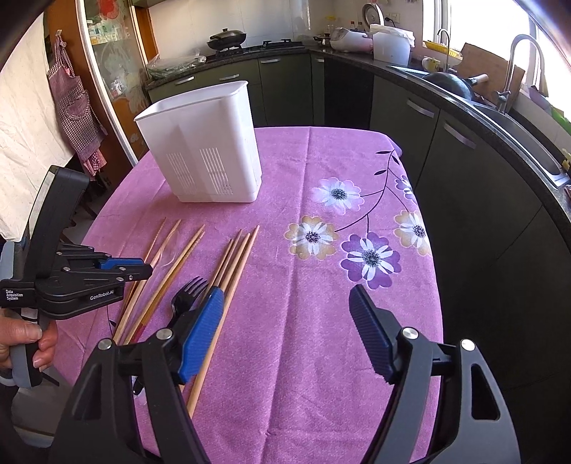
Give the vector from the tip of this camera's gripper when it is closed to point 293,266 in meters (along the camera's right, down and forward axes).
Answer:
(0.010, -0.003, 0.108)

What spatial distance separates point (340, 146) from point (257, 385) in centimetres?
38.9

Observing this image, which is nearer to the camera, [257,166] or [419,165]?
[257,166]

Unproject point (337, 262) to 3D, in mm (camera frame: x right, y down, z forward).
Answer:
(59, 29, 235)

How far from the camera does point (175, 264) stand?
0.248 metres

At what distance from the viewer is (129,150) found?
1.000 metres

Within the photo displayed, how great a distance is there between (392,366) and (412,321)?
0.522ft

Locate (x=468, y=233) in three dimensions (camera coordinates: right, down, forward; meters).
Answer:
(0.534, -0.005, 0.469)

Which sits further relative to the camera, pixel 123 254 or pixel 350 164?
pixel 350 164

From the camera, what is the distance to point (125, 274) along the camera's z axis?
6.41 inches

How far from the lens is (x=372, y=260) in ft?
0.759

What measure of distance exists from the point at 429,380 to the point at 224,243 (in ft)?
0.827

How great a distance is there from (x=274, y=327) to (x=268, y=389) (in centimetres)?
6.1

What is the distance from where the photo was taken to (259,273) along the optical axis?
0.777ft

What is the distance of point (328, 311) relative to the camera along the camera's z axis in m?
0.204

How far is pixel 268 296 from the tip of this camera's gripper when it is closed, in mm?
95

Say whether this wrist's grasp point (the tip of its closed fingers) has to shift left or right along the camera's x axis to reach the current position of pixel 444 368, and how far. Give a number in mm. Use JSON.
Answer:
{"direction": "right", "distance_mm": 62}

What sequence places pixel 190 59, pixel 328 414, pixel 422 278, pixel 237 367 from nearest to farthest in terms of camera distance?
pixel 328 414
pixel 237 367
pixel 422 278
pixel 190 59

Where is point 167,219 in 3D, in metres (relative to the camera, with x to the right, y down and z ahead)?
(-0.179, -0.025, 0.304)

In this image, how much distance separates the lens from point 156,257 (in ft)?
0.844

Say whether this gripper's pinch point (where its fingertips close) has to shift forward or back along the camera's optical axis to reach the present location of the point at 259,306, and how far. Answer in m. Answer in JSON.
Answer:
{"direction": "forward", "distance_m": 0.084}

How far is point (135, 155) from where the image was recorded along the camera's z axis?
1092mm

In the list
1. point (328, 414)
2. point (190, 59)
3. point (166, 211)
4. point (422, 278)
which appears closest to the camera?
point (328, 414)

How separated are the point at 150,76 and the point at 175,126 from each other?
1.773 m

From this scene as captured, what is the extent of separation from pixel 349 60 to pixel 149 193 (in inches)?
41.82

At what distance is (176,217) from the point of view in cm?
30.3
